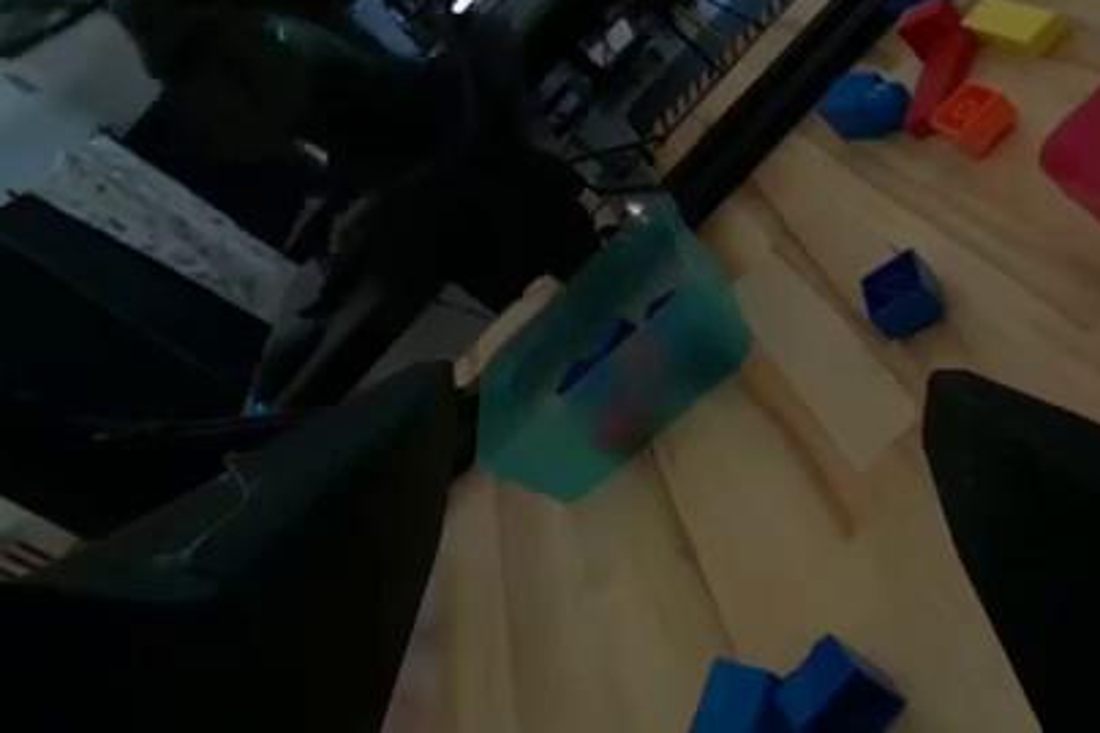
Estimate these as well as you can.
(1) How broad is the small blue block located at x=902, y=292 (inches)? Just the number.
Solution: 1.4
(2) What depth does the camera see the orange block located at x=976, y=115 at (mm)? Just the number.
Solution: 472
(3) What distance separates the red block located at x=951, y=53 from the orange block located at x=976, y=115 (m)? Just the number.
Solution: 0.087
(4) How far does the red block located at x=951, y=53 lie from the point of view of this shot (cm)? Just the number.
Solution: 54.3
